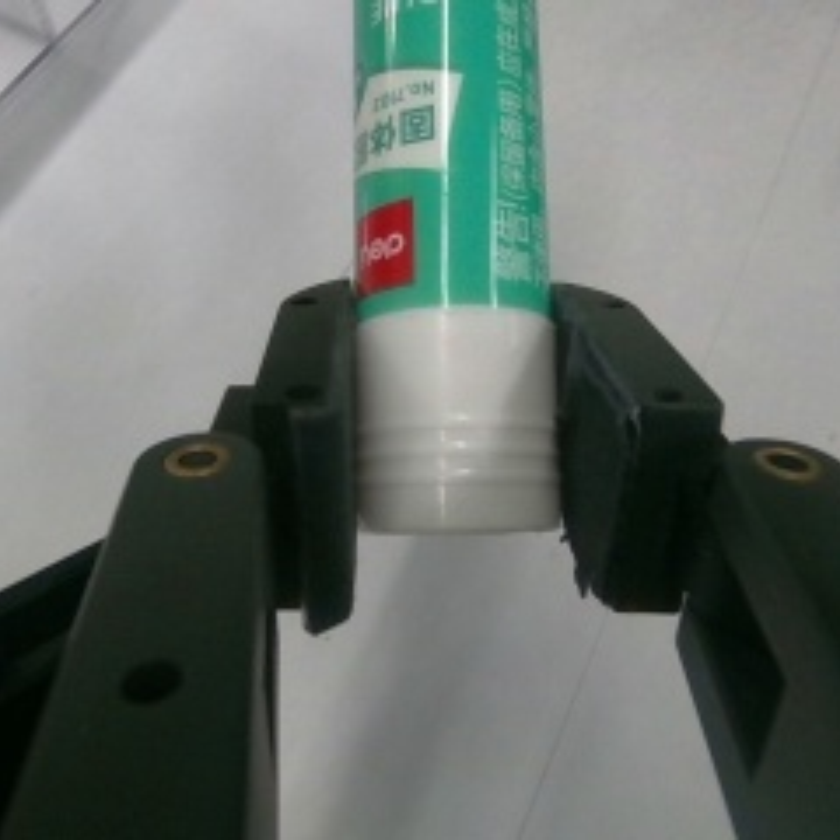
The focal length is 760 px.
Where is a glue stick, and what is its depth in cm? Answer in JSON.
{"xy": [456, 463], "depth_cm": 8.2}
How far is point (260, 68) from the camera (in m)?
0.221
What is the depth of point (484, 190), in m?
0.087
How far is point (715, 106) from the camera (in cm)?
22.6
